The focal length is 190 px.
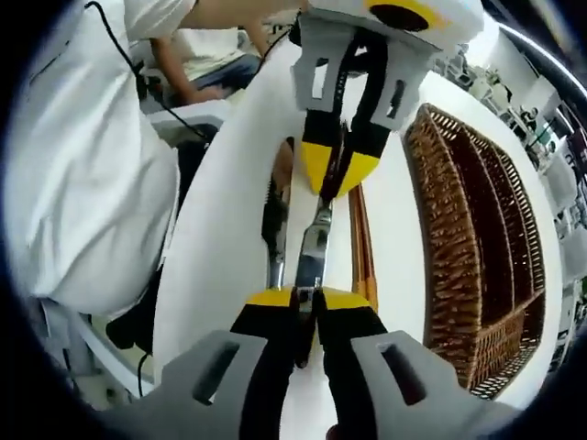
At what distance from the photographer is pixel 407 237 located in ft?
0.50

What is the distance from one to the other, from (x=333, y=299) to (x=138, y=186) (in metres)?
0.22

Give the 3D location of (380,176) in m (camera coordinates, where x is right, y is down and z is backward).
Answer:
(0.074, -0.028, -0.179)

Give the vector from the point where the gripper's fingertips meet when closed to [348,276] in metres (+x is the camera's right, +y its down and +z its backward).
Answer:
(0.020, -0.005, -0.003)

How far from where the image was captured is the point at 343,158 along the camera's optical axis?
0.14 metres

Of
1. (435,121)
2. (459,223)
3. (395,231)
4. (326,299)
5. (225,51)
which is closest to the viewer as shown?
(326,299)

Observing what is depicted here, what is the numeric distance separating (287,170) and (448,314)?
0.595ft

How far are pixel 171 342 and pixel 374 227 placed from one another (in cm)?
18.5

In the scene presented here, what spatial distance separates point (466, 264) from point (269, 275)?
0.473ft

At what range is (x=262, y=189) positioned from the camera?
155mm

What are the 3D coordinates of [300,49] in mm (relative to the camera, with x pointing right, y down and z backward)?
(-8, -341, -327)

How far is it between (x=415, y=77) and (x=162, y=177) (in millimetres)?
289

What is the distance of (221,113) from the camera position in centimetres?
34.1

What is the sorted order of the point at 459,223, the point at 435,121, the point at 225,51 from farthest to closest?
the point at 225,51
the point at 435,121
the point at 459,223

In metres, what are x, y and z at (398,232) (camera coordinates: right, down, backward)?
(0.081, 0.023, -0.153)

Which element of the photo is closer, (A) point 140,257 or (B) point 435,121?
(A) point 140,257

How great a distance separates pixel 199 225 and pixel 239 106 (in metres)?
0.15

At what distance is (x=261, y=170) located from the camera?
16.4cm

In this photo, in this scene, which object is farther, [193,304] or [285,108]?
[285,108]

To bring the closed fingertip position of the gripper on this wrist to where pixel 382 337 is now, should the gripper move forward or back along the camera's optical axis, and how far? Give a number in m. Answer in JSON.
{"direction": "back", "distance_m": 0.074}

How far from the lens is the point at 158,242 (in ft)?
0.65

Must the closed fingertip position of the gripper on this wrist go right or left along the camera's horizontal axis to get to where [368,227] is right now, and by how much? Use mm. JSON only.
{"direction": "right", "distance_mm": 40}

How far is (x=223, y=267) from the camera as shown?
123 millimetres

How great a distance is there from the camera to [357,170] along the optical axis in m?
0.13

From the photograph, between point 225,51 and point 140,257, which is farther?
point 225,51

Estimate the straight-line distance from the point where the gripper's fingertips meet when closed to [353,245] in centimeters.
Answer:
3.9

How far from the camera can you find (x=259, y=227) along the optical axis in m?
0.14
